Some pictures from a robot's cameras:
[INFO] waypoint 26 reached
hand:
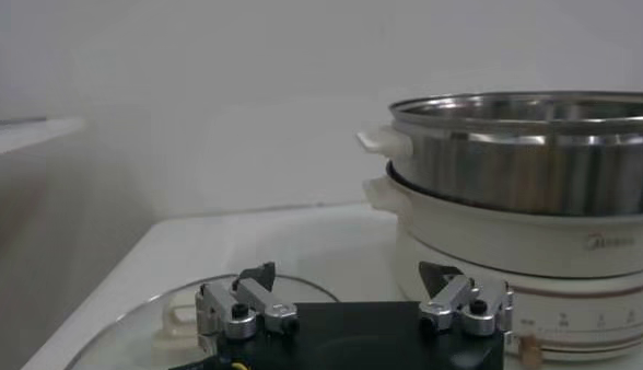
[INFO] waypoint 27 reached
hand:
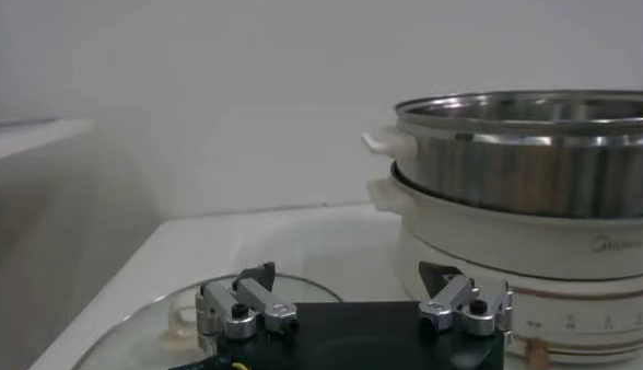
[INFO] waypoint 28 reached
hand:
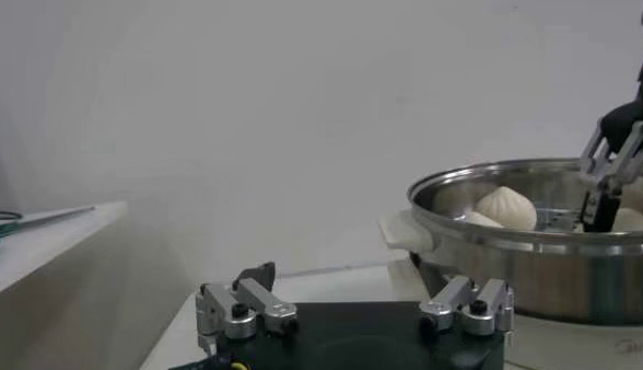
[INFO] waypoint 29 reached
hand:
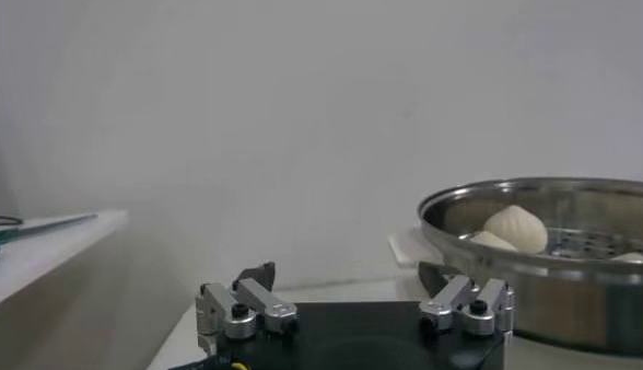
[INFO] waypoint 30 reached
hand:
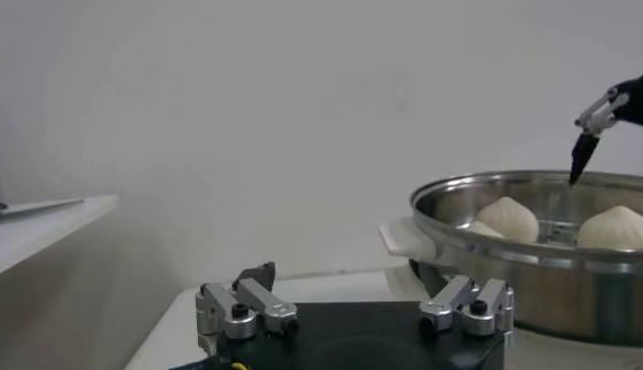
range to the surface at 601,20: 634 millimeters
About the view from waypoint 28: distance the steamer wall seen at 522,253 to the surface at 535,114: 513 millimeters
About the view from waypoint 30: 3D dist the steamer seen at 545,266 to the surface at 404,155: 437 millimeters
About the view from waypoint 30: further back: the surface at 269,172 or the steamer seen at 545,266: the surface at 269,172
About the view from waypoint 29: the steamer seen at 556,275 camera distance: 260 millimeters
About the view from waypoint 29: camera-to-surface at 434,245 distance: 354 millimeters
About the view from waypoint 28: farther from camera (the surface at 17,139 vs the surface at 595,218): the surface at 17,139
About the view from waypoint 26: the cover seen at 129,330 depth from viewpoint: 399 millimeters
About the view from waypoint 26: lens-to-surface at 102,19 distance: 604 millimeters
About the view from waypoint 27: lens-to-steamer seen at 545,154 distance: 256 millimeters
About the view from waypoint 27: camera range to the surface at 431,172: 324 millimeters
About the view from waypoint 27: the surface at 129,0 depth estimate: 601 millimeters
